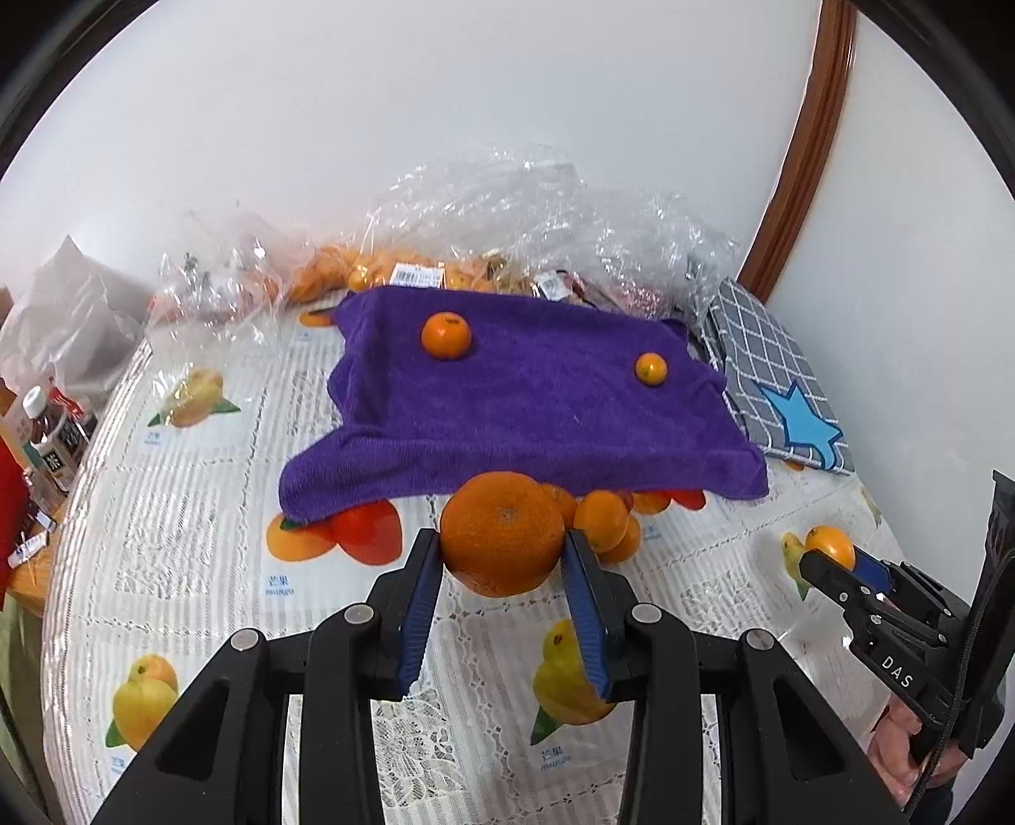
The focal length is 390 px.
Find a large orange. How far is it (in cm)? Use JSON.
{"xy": [502, 528], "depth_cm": 11.0}
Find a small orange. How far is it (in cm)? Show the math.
Position in the image: (445, 336)
Edges: (421, 335), (471, 335)
Span in pixels = 471 − 421 = 50 px
Actual span ≈ 4.2 cm
Distance = focal length × actual span / span in pixels = 390 × 4.2 / 50 = 32.8 cm
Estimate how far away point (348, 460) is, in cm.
21.1
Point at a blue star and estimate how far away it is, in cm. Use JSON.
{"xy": [805, 428], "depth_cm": 38.0}
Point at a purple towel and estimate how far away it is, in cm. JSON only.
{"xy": [544, 399], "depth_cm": 32.7}
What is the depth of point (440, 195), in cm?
38.9
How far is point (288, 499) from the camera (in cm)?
20.5
